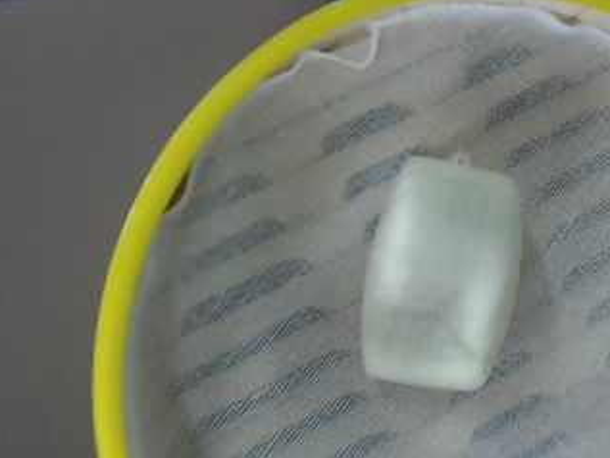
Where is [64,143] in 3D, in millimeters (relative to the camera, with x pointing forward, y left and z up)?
(263, 67, 24)

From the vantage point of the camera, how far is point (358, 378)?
0.834ft

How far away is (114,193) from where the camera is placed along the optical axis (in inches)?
10.34

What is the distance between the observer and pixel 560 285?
26.1cm

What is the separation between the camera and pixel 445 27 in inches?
9.57

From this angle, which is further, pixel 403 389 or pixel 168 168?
pixel 403 389

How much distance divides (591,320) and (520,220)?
0.041 m

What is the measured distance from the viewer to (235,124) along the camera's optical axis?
9.64 inches

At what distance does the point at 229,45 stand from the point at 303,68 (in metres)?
0.035

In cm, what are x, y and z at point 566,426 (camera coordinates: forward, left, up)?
(25.8, -7.8, -5.9)

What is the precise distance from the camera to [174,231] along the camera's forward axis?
0.244 meters

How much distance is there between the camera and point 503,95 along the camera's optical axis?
25.4 cm

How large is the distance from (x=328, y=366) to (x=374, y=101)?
76 mm

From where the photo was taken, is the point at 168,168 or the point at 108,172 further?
the point at 108,172

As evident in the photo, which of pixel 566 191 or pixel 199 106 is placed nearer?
pixel 199 106

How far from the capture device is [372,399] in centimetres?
25.4

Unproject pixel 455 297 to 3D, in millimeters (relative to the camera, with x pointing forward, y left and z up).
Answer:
(237, -40, -18)

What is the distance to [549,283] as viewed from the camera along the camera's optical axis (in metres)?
0.261

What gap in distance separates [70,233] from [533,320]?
0.135m

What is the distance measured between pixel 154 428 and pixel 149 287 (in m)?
0.037
